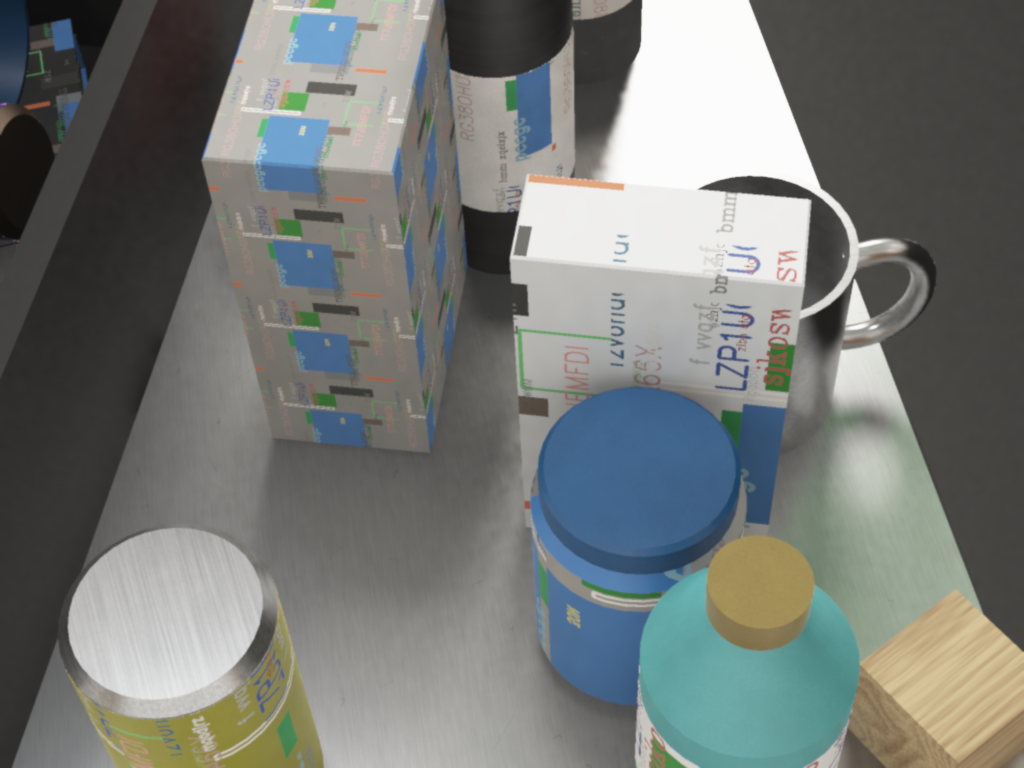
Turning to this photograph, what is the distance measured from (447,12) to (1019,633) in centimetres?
54.9

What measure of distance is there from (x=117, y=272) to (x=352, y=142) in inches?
5.67

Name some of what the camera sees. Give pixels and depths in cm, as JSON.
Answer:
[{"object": "bottle", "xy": [746, 666], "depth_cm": 51.1}, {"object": "jar", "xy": [625, 525], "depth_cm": 56.5}]

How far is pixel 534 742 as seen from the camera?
2.090 ft

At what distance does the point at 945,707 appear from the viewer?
58.9 centimetres

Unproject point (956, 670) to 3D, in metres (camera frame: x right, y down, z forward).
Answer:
(0.148, 0.095, 0.597)

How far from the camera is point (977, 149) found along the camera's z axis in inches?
37.49

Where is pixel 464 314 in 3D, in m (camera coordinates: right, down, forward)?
(-0.020, -0.029, 0.753)

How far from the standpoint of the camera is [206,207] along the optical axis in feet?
2.59

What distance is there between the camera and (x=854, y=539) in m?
0.68

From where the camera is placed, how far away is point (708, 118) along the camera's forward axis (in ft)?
2.67

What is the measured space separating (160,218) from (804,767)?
1.157 feet

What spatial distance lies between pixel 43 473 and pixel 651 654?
0.776 feet

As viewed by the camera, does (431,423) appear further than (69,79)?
No

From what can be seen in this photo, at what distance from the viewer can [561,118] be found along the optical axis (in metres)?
0.71

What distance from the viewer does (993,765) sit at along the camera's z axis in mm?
616

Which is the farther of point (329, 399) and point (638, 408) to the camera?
point (329, 399)

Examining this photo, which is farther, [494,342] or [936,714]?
[494,342]
